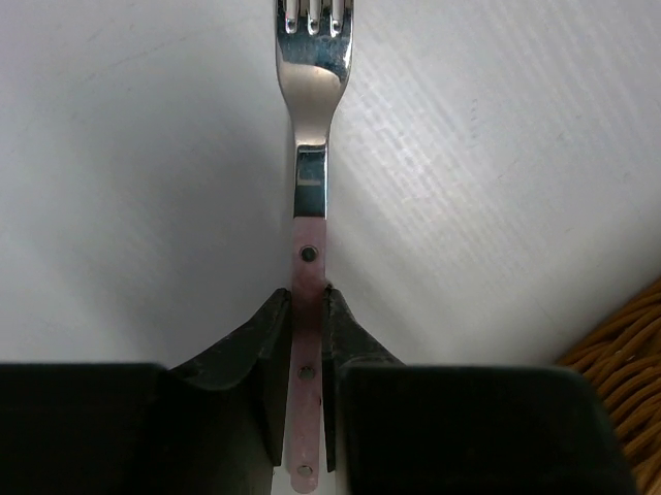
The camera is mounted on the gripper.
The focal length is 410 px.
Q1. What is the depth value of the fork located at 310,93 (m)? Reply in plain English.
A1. The distance between the camera and the fork located at 310,93 comes out to 0.129m.

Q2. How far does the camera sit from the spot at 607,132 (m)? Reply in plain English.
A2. The spot at 607,132 has a depth from the camera of 0.141m.

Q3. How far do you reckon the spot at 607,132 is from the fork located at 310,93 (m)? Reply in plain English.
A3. The spot at 607,132 and the fork located at 310,93 sit about 0.105m from each other.

